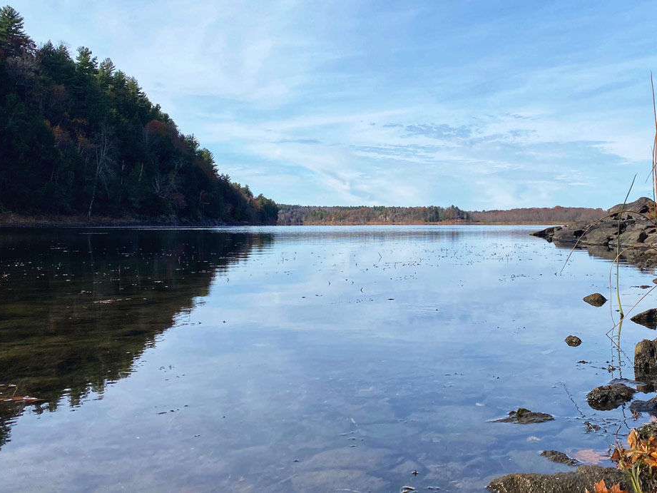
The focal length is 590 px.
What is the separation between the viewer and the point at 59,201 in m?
64.5

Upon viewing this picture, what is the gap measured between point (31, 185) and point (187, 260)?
4650cm

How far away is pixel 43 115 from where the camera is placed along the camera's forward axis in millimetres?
68434

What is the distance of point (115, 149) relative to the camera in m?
81.0

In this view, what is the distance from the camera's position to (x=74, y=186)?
69038 millimetres

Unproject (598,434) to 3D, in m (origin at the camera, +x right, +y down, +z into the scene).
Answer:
(2.03, 1.42, 4.26)

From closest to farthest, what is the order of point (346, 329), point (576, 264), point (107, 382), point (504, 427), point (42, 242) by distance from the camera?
1. point (504, 427)
2. point (107, 382)
3. point (346, 329)
4. point (576, 264)
5. point (42, 242)

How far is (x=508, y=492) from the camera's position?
11.1 feet

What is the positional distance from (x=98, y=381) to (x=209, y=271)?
11986 millimetres

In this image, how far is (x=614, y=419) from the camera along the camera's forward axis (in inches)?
181

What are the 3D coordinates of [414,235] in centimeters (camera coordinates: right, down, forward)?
(953, -126, 6440)

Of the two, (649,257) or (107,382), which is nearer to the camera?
(107,382)

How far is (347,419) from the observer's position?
4.80m

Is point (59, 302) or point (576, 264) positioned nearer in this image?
point (59, 302)

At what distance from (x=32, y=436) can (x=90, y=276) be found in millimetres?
11664

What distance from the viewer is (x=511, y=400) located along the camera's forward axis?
5172mm

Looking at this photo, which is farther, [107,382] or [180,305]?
[180,305]

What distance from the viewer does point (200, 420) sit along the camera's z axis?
4.84 meters

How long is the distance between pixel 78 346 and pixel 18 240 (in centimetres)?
2753

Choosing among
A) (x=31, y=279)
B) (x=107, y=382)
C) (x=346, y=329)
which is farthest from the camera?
(x=31, y=279)

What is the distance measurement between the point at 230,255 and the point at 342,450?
2158cm

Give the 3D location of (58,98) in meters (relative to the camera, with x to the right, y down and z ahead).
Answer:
(-31.85, -17.52, 72.87)

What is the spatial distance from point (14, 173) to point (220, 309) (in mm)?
57089
